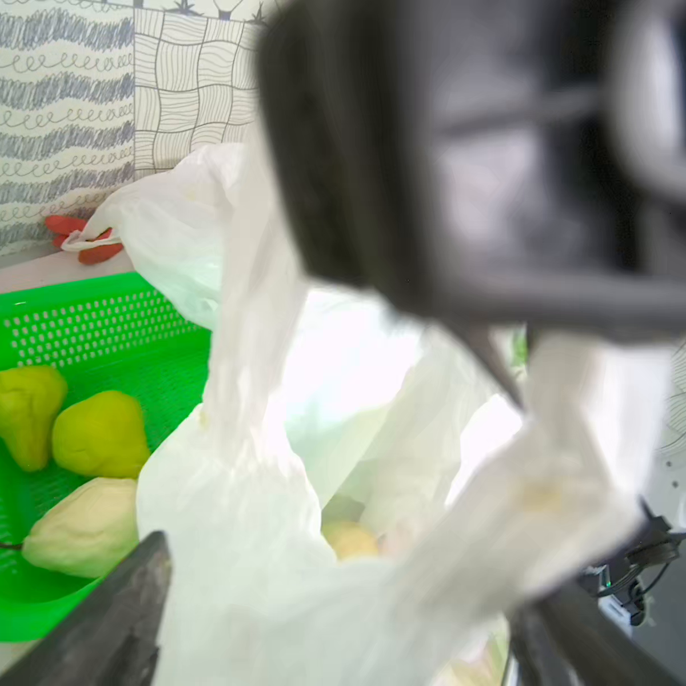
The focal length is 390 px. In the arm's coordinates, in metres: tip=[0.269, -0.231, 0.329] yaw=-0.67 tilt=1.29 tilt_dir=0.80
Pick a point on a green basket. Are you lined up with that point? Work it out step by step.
Green basket: at (107, 330)
Going straight down, the gripper lands: below the picture
Offset right in the picture ≈ -0.171 m
Offset up in the picture ≈ 0.267 m
Picture right, in the arm's axes = (cos(yaw), sin(yaw)) = (cos(-0.67), sin(-0.67)) = (0.784, -0.621)
Picture up, in the arm's axes = (-sin(yaw), cos(yaw)) = (0.621, 0.784)
Move = offset right · picture right + offset up · picture up = -0.171 · (0.784, -0.621) + 0.267 · (0.621, 0.784) = (0.032, 0.316) m
Goal = tip + move = (0.269, -0.231) + (0.032, 0.316) = (0.301, 0.085) m
Distance to move = √(0.032² + 0.316²) = 0.318 m
Lined up (within 0.02 m)? 0.318 ≥ 0.02, so no
